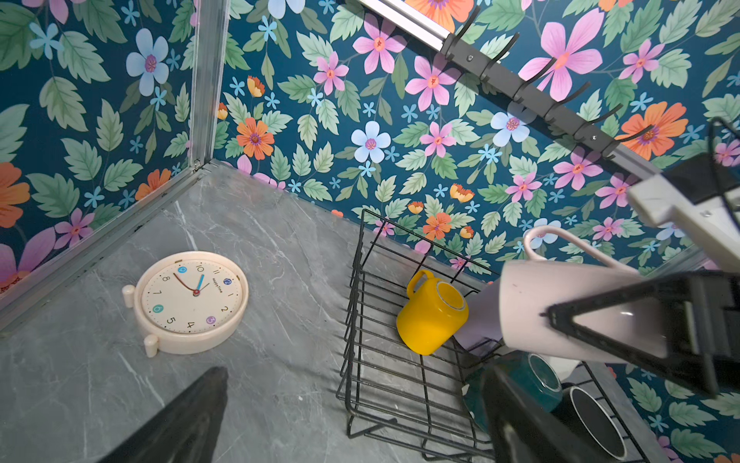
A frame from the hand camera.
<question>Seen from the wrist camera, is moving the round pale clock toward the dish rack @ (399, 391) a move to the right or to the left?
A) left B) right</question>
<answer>B) right</answer>
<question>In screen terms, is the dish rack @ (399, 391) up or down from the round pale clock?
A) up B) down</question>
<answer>B) down</answer>
